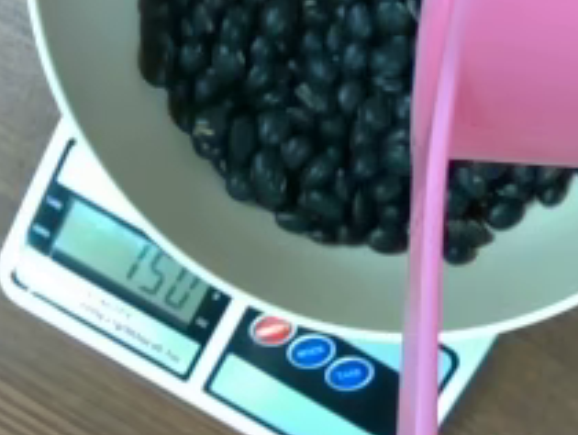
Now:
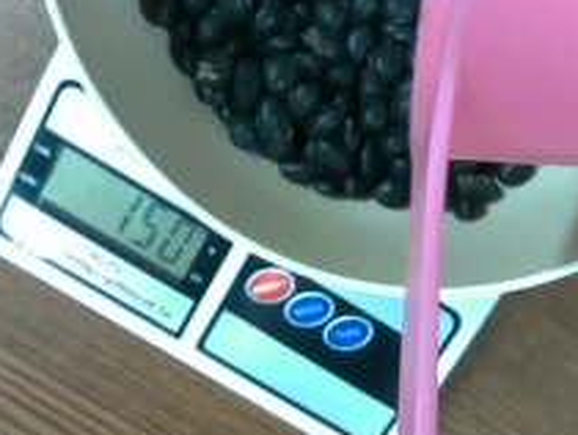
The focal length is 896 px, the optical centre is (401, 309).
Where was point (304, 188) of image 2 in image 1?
[298, 236]
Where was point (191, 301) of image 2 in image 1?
[197, 345]
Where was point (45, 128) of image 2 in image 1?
[56, 181]
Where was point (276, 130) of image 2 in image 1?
[270, 181]
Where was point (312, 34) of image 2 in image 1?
[303, 89]
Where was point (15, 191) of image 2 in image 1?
[29, 242]
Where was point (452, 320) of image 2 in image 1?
[451, 359]
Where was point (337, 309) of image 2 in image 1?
[338, 350]
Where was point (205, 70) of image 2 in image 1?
[201, 126]
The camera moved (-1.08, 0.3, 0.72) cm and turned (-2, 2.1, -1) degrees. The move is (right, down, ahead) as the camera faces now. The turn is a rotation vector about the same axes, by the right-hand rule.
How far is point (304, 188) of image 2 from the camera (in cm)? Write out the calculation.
Match in image 1: (298, 236)
Lens distortion: small
Corrected for the turn = (298, 236) rotated by (2, -2.1, 1) degrees = (266, 202)
Disparity in x = 266 − 304 = -38 px
Pixels from centre = 266 − 401 = -135 px
Depth = (focal length × move right − pixels from centre × move ahead) ÷ disparity = (896 × (-1.08) − (-135) × 0.72) ÷ (-38) = (-967.68 − (-97.2)) ÷ (-38) = -870.48 ÷ (-38) = 22.9 cm
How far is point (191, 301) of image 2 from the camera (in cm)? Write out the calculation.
Match in image 1: (197, 345)
Lens distortion: small
Corrected for the turn = (197, 345) rotated by (2, -2.1, 1) degrees = (162, 310)
Disparity in x = 162 − 191 = -29 px
Pixels from centre = 162 − 401 = -239 px
Depth = (focal length × move right − pixels from centre × move ahead) ÷ disparity = (896 × (-1.08) − (-239) × 0.72) ÷ (-29) = (-967.68 − (-172.08)) ÷ (-29) = -795.6 ÷ (-29) = 27.4 cm
